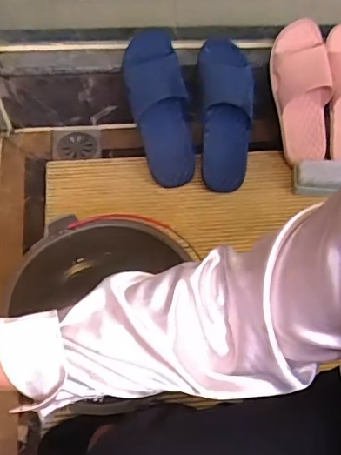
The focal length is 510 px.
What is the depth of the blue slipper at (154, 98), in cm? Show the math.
Edges: (142, 31), (177, 186)
Physical size parallel to the image plane: about 31.5 cm
Size in the image = sqrt((177 - 142)^2 + (186 - 31)^2) = 159 px
Depth = focal length * physical size / size in the image = 510 * 31.5 / 159 = 101.0 cm
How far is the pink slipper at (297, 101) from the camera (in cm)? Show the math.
Edges: (291, 22), (319, 160)
Physical size parallel to the image plane: about 27.8 cm
Size in the image = sqrt((319 - 291)^2 + (160 - 22)^2) = 141 px
Depth = focal length * physical size / size in the image = 510 * 27.8 / 141 = 100.6 cm
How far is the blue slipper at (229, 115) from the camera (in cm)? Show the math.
Edges: (223, 39), (230, 192)
Physical size parallel to the image plane: about 30.8 cm
Size in the image = sqrt((230 - 223)^2 + (192 - 39)^2) = 153 px
Depth = focal length * physical size / size in the image = 510 * 30.8 / 153 = 102.7 cm
